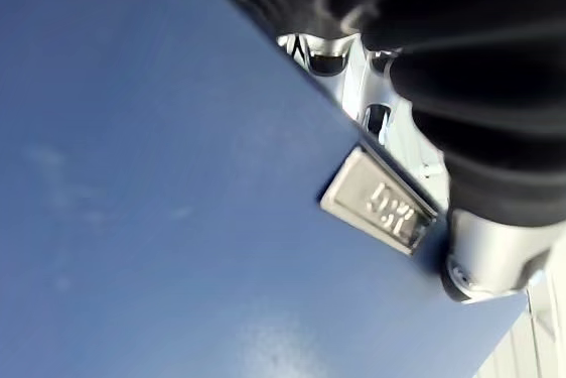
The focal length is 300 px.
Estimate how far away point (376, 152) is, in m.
0.08
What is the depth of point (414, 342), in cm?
13.1
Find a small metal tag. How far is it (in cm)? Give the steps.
Pixel: (381, 204)
Edges: (362, 230), (399, 177)
Span in pixels = sqrt((399 - 362)^2 + (230 - 177)^2) = 65 px
Actual span: about 1.8 cm
Distance = focal length * actual span / span in pixels = 300 * 1.8 / 65 = 8.3 cm
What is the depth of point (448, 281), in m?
0.11
